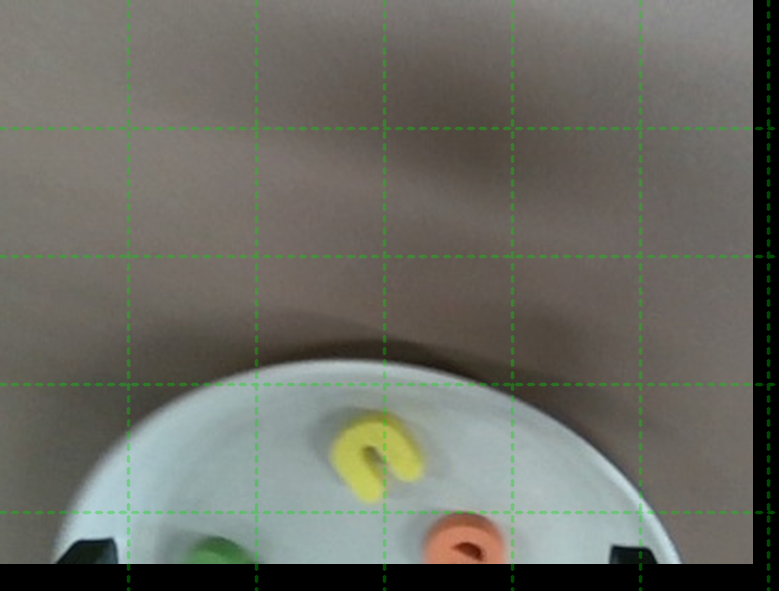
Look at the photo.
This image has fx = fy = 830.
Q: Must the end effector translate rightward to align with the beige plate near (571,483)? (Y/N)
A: Y
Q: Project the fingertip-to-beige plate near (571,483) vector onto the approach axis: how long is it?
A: around 8.7 centimeters
